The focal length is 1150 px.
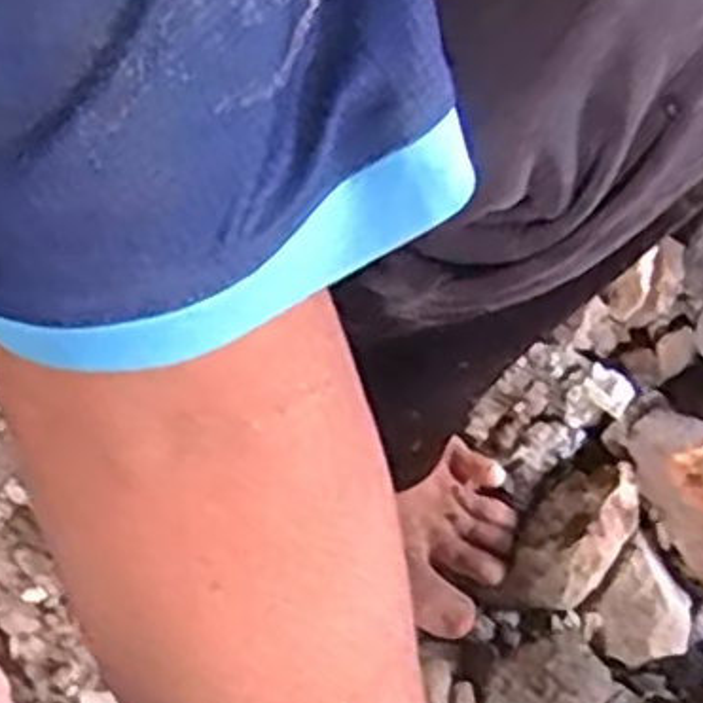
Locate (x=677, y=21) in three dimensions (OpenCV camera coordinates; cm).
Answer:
(6.4, -6.4, 22.2)

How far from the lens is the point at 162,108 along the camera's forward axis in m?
0.213

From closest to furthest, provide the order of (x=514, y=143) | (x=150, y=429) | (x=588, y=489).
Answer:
(x=514, y=143)
(x=150, y=429)
(x=588, y=489)

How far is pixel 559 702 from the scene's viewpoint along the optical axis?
575 millimetres

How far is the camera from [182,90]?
21.3cm

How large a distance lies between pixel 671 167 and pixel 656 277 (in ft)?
1.304

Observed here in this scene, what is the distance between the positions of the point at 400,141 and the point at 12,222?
0.075 m

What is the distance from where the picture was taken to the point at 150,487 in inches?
11.22

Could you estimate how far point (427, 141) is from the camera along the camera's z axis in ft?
0.774

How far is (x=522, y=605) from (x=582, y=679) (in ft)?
0.170

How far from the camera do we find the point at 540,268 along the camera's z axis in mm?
296

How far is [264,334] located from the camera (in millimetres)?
266

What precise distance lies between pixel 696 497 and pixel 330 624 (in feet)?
1.158

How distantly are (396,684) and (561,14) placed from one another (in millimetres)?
183

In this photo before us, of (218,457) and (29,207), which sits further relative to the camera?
(218,457)

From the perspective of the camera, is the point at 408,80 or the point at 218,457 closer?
the point at 408,80

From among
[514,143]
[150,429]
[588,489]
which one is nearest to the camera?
[514,143]

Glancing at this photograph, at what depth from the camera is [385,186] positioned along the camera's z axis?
0.800 ft

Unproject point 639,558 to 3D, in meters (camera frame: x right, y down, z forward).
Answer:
(0.152, 0.110, 0.595)

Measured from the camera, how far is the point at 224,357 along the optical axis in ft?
0.867

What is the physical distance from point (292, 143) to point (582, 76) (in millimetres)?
60

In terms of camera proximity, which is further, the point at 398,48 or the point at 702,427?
the point at 702,427

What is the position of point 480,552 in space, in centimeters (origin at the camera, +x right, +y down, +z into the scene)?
(6.9, 10.7, 60.8)
